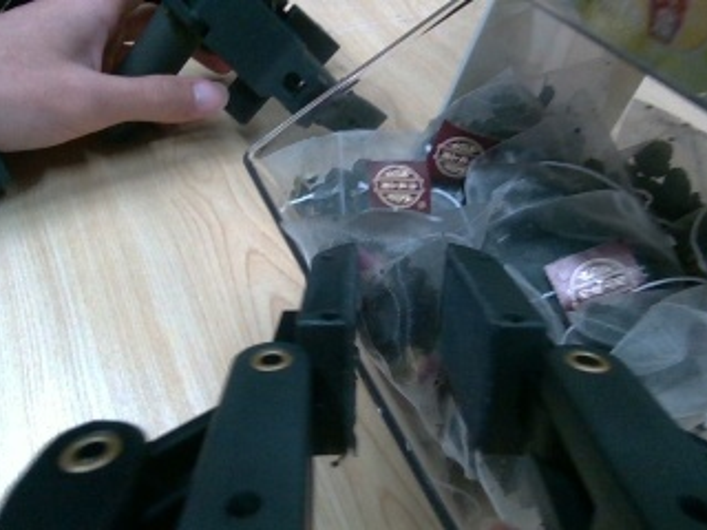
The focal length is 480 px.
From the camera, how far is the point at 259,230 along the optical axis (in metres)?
0.231

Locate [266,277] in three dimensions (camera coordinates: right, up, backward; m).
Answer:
(-0.039, -0.005, -0.214)

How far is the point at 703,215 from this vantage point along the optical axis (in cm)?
11.8

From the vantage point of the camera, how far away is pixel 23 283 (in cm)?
20.1

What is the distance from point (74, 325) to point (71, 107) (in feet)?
0.306

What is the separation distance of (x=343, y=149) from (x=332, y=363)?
0.306 ft

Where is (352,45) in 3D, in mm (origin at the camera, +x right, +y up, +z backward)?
(-1, 163, -356)

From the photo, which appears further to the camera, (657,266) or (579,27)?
(657,266)

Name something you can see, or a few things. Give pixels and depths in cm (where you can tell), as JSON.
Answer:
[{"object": "clear box", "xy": [266, 184]}, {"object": "tea bag", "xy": [394, 316], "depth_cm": 11.7}]

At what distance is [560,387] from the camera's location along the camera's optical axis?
6.6 cm

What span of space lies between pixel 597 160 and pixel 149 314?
0.568ft

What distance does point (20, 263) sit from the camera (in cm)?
20.7

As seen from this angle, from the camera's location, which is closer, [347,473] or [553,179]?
[553,179]

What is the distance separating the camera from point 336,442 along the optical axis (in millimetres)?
82

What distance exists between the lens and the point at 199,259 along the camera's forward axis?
8.52 inches

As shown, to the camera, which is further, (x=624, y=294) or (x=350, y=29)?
(x=350, y=29)

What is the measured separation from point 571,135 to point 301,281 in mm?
122

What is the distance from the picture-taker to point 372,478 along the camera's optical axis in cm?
16.5
